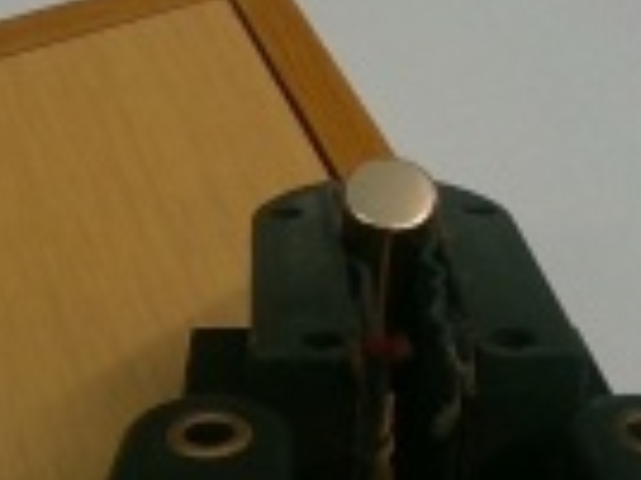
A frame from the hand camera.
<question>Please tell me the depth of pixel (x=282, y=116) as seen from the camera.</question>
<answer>Relative to the camera, pixel (x=282, y=116) sits at a depth of 0.184 m.</answer>
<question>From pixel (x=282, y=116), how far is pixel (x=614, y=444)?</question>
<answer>Measured in 3D, the distance from pixel (x=282, y=116) to pixel (x=614, y=444) is 0.121 m.</answer>
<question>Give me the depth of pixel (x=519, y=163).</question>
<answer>The z-distance from the camera to pixel (x=519, y=163) is 0.191 m.</answer>
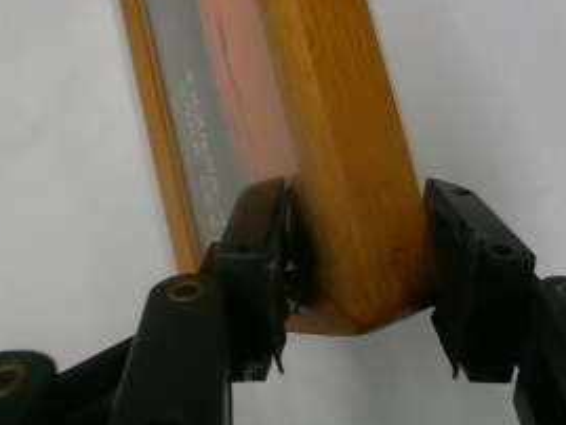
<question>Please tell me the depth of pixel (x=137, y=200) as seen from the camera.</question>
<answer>Relative to the camera, pixel (x=137, y=200) sits at a depth of 0.196 m.</answer>
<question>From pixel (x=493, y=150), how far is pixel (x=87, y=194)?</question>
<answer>Measured in 3D, the distance from pixel (x=493, y=150) to pixel (x=87, y=194) is 0.183 m.</answer>
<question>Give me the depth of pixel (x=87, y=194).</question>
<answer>The z-distance from the camera to pixel (x=87, y=194) is 0.194 m.</answer>
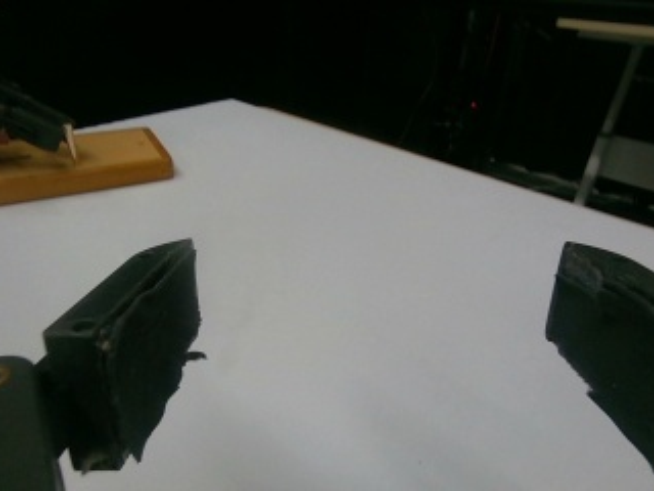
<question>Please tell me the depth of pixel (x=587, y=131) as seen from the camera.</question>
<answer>Relative to the camera, pixel (x=587, y=131) sits at a depth of 1.594 m.</answer>
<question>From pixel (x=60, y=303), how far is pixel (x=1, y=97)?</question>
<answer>Measured in 3D, the distance from pixel (x=60, y=303) to pixel (x=1, y=97) is 0.230 m.</answer>
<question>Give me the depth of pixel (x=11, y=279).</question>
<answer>The z-distance from the camera to pixel (x=11, y=279) is 0.302 m.</answer>
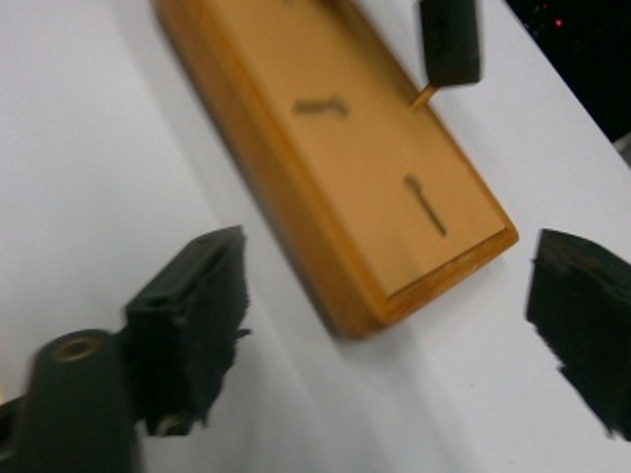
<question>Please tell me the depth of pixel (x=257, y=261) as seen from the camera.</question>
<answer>Relative to the camera, pixel (x=257, y=261) sits at a depth of 0.157 m.</answer>
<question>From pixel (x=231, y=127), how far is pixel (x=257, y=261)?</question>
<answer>Measured in 3D, the distance from pixel (x=231, y=127) to pixel (x=257, y=261) is 0.053 m.</answer>
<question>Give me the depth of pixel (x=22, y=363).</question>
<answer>The z-distance from the camera to pixel (x=22, y=363) is 0.112 m.</answer>
